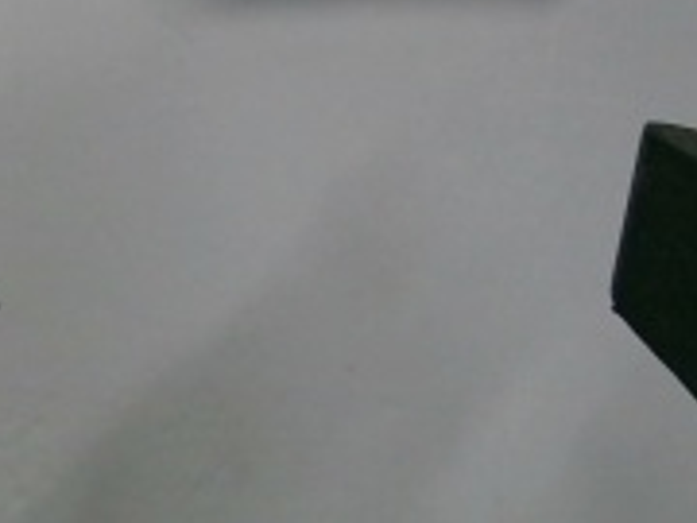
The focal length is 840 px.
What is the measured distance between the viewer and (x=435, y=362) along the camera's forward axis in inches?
6.29

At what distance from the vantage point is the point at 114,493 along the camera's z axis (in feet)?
0.462

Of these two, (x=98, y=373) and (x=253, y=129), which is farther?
(x=253, y=129)

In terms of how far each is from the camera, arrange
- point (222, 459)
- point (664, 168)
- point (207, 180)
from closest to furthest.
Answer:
point (664, 168) → point (222, 459) → point (207, 180)

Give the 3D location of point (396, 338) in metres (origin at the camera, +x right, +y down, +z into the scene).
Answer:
(0.008, 0.014, 0.161)

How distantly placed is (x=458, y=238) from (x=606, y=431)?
4.4cm

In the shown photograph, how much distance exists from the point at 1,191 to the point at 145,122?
0.033 m

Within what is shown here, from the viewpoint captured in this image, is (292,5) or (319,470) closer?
(319,470)

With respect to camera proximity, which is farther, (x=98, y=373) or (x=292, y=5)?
(x=292, y=5)

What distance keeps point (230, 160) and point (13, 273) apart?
0.162ft

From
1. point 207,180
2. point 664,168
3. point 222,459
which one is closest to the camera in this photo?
point 664,168

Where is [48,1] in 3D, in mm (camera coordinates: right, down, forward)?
(-71, -61, 188)

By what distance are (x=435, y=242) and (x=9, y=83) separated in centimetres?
9.8

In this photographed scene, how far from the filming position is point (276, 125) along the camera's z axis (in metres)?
0.179

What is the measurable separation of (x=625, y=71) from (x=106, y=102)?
11.8 cm

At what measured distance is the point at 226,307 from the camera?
6.24 inches

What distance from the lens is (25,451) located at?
142 mm

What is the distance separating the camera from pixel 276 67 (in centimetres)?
18.7

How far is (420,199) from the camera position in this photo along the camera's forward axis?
0.175 meters

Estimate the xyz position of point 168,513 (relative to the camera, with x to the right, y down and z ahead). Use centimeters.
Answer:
(-3.0, 4.2, 14.1)

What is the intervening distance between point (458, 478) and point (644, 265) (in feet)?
0.202

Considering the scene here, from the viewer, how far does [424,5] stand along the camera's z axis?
7.90 inches

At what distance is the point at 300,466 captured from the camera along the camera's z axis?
0.484 ft
